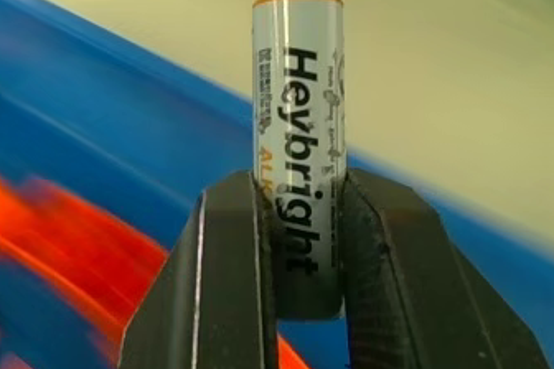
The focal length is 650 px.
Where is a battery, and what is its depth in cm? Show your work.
Position in the image: (299, 37)
Edge pixels: (254, 155), (345, 154)
Size in pixels = sqrt((345 - 254)^2 + (155 - 154)^2) = 91 px
Real size ≈ 1.2 cm
Distance from the camera = focal length * real size / size in pixels = 650 * 1.2 / 91 = 8.6 cm
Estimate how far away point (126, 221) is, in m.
0.218
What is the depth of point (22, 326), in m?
0.196
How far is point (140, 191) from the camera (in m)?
0.225
